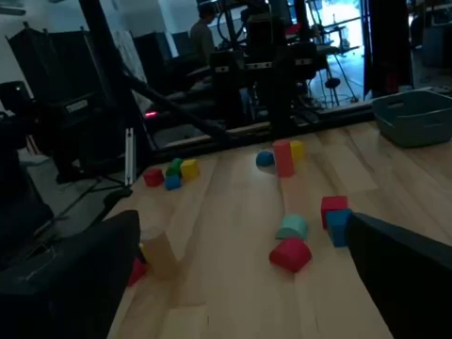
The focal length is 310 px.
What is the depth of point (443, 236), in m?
0.32
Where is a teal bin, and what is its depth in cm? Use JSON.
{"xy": [416, 119], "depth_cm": 49.2}
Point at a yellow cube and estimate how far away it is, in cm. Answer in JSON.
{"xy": [190, 169], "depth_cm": 64.6}
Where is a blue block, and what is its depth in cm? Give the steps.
Pixel: (337, 217)
Opposite edges: (339, 210), (339, 247)
Size in the image = 247 - 210 = 37 px
Physical size ~ 4.1 cm
Depth = focal length * physical size / size in the image = 310 * 4.1 / 37 = 34.4 cm
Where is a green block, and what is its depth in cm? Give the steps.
Pixel: (293, 230)
Opposite edges: (282, 226), (306, 227)
Size in the image = sqrt((306 - 282)**2 + (227 - 226)**2) = 24 px
Physical size ~ 3.1 cm
Depth = focal length * physical size / size in the image = 310 * 3.1 / 24 = 40.0 cm
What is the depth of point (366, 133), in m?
0.63
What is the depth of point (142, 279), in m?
0.38
